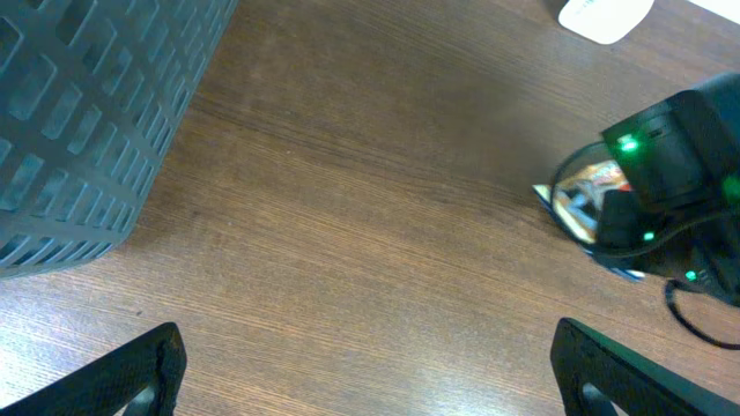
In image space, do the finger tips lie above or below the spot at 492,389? above
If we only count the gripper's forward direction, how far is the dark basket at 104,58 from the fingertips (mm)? 129
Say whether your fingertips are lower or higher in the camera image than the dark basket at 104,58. lower
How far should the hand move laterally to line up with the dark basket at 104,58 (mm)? left by 132
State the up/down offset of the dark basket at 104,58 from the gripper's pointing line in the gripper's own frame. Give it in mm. up by 58
